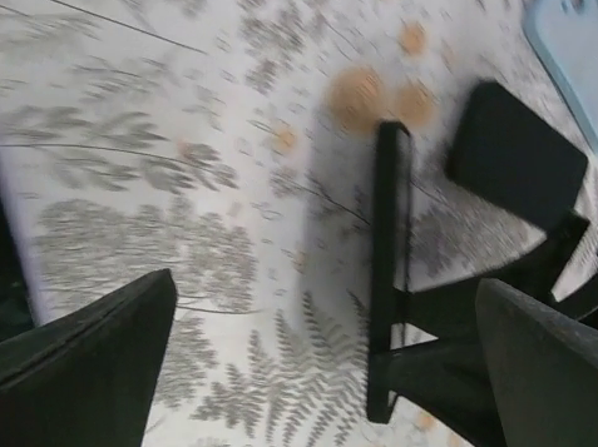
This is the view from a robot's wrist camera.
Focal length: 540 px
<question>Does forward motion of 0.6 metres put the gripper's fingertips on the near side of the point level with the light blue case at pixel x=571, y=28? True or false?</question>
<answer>False.</answer>
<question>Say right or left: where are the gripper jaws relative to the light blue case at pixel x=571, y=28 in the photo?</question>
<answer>Left.</answer>
